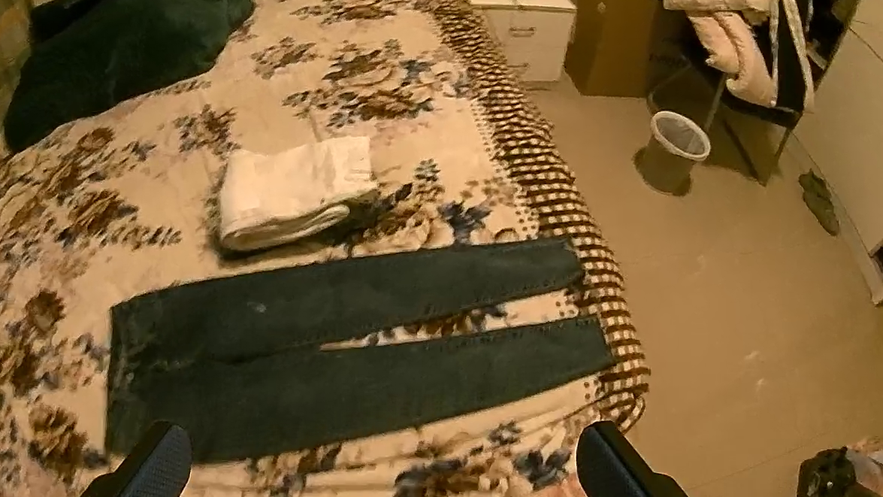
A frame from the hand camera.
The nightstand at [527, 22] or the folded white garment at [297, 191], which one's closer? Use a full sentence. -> Of the folded white garment at [297, 191] and the nightstand at [527, 22], the lower depth value goes to the folded white garment.
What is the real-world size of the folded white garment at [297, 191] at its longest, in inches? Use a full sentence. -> Taking its longest dimension, the folded white garment at [297, 191] measures about 11.0 inches.
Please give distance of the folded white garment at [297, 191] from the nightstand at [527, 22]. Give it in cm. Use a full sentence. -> Taking depth into account, the folded white garment at [297, 191] and the nightstand at [527, 22] are 142.0 centimeters apart.
